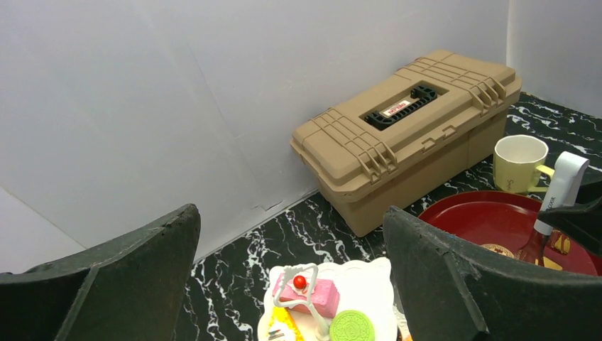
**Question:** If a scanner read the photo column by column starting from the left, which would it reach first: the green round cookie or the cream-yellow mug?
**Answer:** The green round cookie.

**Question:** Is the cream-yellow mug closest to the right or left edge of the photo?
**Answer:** Right.

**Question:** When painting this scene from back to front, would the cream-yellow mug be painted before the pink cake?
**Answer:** Yes.

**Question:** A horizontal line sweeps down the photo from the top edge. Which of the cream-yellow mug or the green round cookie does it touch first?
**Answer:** The cream-yellow mug.

